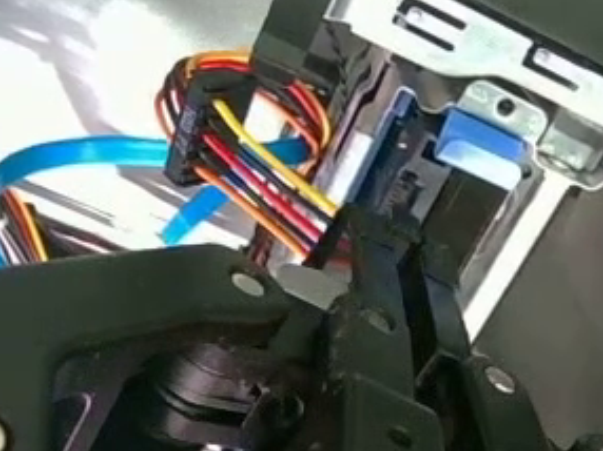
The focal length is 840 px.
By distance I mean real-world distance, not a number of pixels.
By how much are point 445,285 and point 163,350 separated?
6.4 centimetres

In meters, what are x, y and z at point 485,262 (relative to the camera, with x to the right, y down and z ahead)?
(0.040, 0.008, 0.178)

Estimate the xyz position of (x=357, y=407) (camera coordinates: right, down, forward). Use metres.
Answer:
(0.006, 0.020, 0.091)

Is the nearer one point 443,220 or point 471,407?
point 471,407

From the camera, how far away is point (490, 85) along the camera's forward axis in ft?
0.524

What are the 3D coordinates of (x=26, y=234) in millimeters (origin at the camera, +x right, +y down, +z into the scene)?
(-87, 3, 270)

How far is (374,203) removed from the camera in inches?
7.06

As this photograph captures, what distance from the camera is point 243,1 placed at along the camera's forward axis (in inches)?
12.29

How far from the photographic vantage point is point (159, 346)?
99 millimetres

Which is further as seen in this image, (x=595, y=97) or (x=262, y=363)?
(x=595, y=97)

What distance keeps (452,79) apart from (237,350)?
0.080 metres

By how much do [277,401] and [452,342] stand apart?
0.115 ft

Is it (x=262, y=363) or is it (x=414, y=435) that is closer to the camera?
(x=414, y=435)

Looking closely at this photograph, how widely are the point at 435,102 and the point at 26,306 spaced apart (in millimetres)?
100

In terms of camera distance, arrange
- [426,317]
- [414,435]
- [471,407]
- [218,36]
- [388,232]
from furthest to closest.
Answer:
[218,36], [388,232], [426,317], [471,407], [414,435]

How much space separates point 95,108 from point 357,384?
25.5 centimetres

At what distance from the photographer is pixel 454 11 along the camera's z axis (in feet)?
0.480

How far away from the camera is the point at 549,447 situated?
0.361ft

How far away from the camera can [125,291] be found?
99 mm

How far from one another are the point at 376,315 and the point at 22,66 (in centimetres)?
24.2

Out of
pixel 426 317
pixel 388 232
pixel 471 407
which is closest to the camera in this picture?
pixel 471 407

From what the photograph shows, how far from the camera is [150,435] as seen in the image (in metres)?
0.109

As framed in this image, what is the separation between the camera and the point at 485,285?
0.179m
